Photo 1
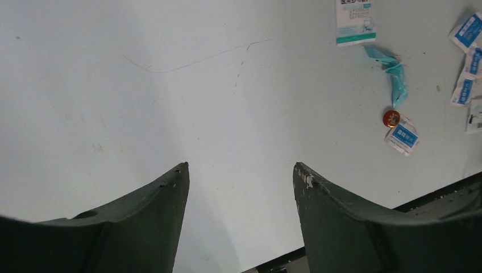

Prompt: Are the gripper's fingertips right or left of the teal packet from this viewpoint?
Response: Left.

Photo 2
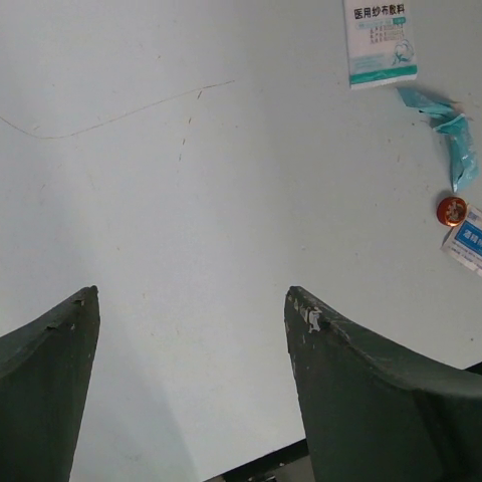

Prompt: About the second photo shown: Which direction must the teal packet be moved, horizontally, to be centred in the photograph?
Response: Left.

